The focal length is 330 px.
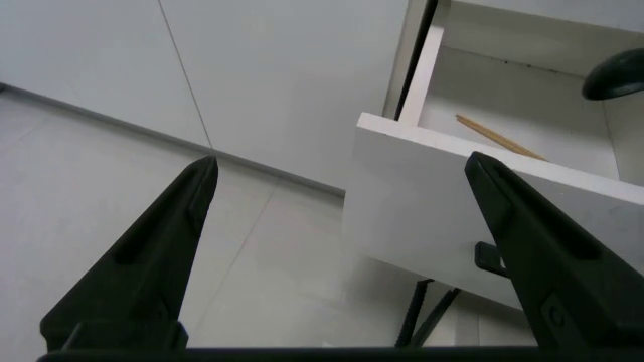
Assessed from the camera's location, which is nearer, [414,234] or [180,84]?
[414,234]

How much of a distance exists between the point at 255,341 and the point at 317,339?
0.126m

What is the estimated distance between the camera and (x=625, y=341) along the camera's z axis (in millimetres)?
65

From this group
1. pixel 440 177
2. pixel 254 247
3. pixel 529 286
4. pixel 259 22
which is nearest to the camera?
pixel 529 286

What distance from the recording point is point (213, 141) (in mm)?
737

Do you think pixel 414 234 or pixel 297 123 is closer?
pixel 414 234

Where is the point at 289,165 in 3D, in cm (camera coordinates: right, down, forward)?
(-6.9, -4.1, 70.6)

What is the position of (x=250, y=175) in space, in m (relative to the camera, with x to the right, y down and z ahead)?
(-0.193, -0.024, 0.885)

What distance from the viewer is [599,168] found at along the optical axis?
0.451 metres

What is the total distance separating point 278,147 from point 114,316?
0.617 meters

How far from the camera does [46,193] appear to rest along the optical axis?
851 mm

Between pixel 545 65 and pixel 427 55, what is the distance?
1.088ft

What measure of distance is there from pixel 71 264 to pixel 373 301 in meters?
0.692

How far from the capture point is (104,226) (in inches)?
31.37

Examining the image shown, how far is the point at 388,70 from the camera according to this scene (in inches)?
18.19

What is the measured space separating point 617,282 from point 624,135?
0.542 m

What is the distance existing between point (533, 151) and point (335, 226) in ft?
1.522

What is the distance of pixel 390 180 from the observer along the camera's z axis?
28.3cm

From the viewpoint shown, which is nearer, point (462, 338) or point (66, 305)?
point (66, 305)

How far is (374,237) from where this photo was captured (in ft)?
1.190

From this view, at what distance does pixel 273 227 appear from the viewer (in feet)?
2.625

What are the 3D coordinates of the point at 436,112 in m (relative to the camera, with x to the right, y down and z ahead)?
(0.181, -0.114, 0.513)

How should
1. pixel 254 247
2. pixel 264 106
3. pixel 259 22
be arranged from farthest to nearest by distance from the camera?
pixel 254 247 > pixel 264 106 > pixel 259 22
